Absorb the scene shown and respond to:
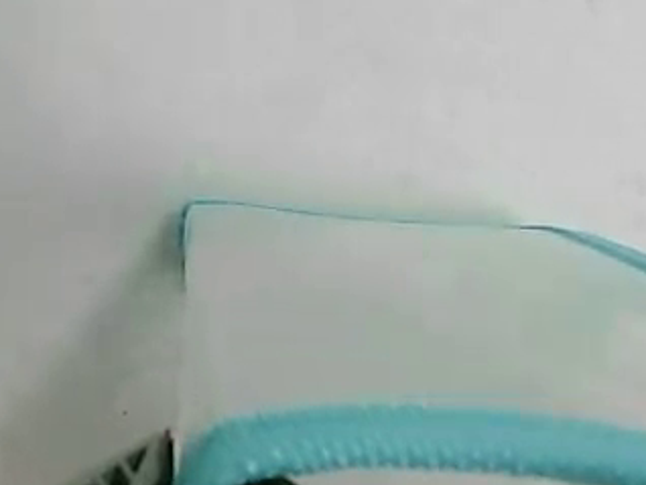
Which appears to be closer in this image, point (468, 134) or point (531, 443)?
point (531, 443)

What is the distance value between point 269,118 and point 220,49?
0.025 metres

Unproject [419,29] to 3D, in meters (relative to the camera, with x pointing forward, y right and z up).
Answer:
(0.283, 0.028, 0.064)

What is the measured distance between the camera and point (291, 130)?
0.277 metres

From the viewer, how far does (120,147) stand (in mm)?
267

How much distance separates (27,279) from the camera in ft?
0.865

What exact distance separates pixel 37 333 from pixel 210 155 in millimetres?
74

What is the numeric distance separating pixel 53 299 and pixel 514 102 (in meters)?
0.151

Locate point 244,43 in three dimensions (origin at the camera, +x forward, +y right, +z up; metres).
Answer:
(0.272, -0.023, 0.059)

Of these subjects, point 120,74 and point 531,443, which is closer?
point 531,443

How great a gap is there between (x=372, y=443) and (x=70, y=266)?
177mm

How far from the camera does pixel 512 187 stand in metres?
0.292

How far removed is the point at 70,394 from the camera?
10.56 inches

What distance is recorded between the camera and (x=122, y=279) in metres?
0.269

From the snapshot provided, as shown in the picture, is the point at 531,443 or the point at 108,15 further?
the point at 108,15

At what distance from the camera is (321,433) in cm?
10.9

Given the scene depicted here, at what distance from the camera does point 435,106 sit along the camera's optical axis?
285mm

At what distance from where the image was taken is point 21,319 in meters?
0.264

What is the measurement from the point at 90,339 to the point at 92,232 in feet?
0.106

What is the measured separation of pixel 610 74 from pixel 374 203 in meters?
0.081

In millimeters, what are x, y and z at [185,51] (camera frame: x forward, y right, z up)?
(269, -40, 56)
